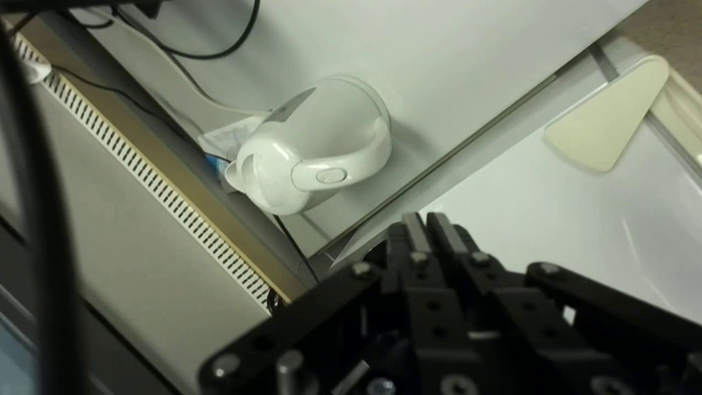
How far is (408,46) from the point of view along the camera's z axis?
63.1 cm

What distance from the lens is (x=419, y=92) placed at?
658 millimetres

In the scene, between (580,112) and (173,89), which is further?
(173,89)

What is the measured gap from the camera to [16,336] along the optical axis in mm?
541

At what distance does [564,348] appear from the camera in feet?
0.28

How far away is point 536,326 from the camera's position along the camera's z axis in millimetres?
91

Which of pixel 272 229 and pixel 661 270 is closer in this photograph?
pixel 661 270

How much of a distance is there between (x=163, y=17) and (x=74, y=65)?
189mm

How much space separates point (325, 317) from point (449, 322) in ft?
0.10

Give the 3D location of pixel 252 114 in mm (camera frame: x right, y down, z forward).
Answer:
(-205, -173, 823)

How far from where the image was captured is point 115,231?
65.9 centimetres

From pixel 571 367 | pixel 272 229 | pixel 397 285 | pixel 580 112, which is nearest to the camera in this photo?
pixel 571 367

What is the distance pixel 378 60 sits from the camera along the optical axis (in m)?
0.66

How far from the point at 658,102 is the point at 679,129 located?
0.118ft

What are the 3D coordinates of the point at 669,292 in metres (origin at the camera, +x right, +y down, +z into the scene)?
(0.381, 0.112, 0.483)

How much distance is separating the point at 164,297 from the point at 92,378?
0.15 meters

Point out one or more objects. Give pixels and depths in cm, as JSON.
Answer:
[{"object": "white kettle", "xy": [329, 127], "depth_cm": 56.1}]

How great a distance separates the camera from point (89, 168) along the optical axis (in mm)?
693
